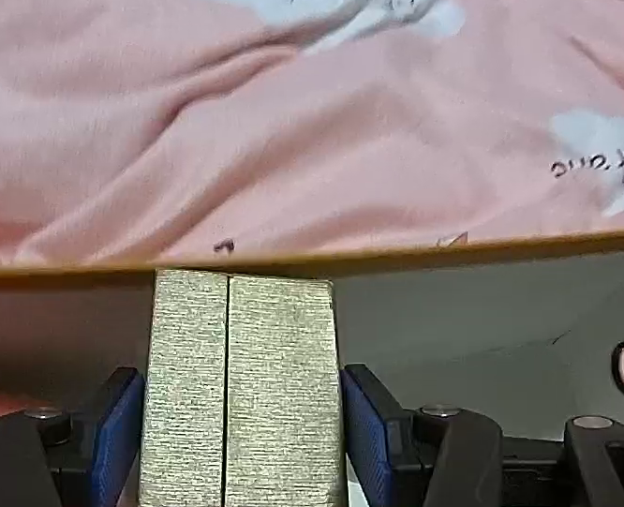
Prompt: Depth check: which is nearer the camera, the spot at (166, 80) or the spot at (563, 328)?
Response: The spot at (563, 328), I think.

Prompt: At what distance from the camera does the spot at (254, 434) appear in centimeters?
Response: The camera is 12.5 centimetres from the spot at (254, 434).

Prompt: How much more distant than the spot at (161, 407) is the spot at (556, 175) in centimeters?
Response: I'd say 30.2 centimetres.

Prompt: How far does the camera sit from the spot at (484, 149) in centimeters?
Response: Roughly 41.6 centimetres.

Prompt: How far off is the spot at (430, 82) from whoever took this picture in centimeters?
Response: Roughly 44.4 centimetres.

Prompt: Next, the distance between the spot at (254, 434) and the spot at (563, 328). In centimeters, please.
Response: About 20.1 centimetres, straight-line.

